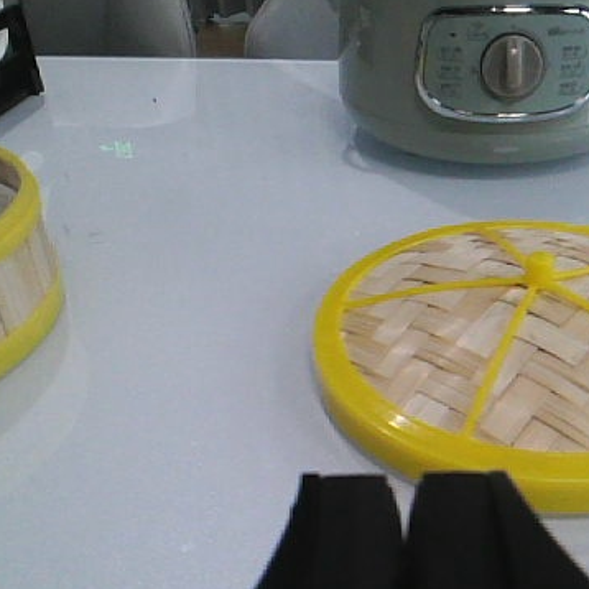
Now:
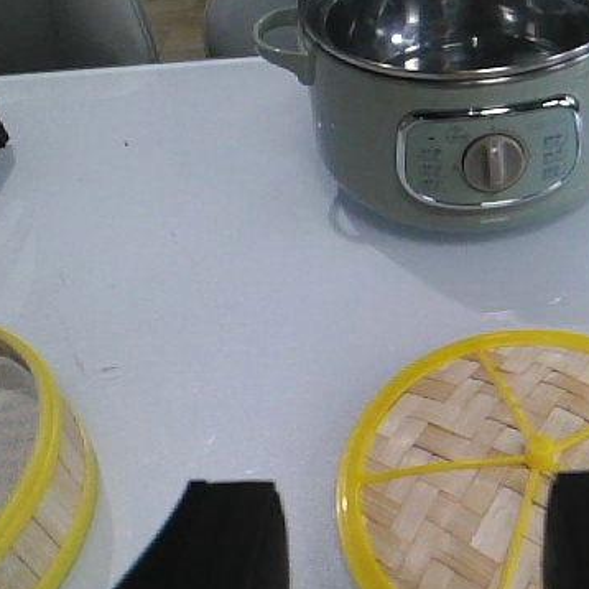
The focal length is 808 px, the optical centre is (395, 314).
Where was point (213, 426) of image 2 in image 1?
[194, 280]
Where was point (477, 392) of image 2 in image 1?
[478, 247]
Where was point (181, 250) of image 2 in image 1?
[191, 166]
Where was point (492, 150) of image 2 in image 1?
[512, 51]
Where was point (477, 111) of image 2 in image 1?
[500, 8]
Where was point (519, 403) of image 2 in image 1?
[520, 252]
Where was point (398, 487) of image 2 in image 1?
[384, 308]
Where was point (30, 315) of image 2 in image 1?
hidden
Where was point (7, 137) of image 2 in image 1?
[42, 88]
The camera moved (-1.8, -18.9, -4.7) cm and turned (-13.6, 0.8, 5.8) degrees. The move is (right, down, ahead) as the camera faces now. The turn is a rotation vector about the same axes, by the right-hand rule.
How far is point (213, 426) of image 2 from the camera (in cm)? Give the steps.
In image 1: (194, 280)
Lens distortion: small
Corrected for the turn = (194, 280) rotated by (13.6, -0.8, -5.8) degrees = (162, 104)
Shift in y = 104 − 426 = -322 px
Pixels from centre = 104 − 314 = -210 px
Depth = (focal length × move down − pixels from centre × move ahead) / shift = (808 × (-18.9) − (-210) × (-4.7)) / (-322) = (-15271.2 − 987) / (-322) = -16258.2 / (-322) = 50.5 cm
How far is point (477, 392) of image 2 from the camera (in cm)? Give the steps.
In image 1: (478, 247)
Lens distortion: small
Corrected for the turn = (478, 247) rotated by (13.6, -0.8, -5.8) degrees = (453, 39)
Shift in y = 39 − 392 = -353 px
Pixels from centre = 39 − 314 = -275 px
Depth = (focal length × move down − pixels from centre × move ahead) / shift = (808 × (-18.9) − (-275) × (-4.7)) / (-353) = (-15271.2 − 1292.5) / (-353) = -16563.7 / (-353) = 46.9 cm
